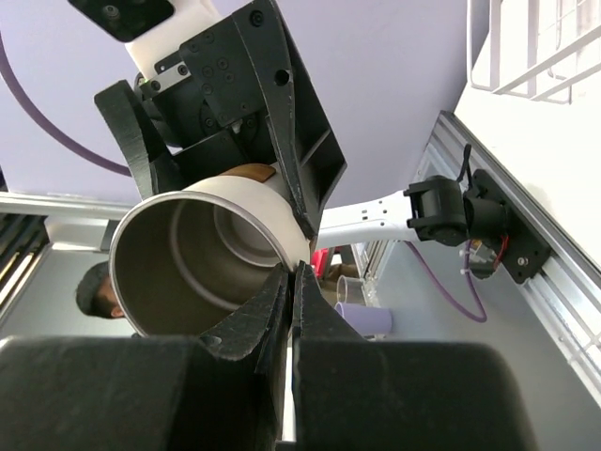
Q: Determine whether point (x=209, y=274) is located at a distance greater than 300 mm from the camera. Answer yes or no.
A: no
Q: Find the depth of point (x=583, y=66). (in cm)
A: 43.5 cm
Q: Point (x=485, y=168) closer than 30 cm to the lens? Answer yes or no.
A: no
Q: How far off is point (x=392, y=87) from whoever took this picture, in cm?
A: 71.0 cm
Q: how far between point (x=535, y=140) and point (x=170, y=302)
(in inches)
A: 20.6 in
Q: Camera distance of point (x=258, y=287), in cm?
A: 18.8 cm
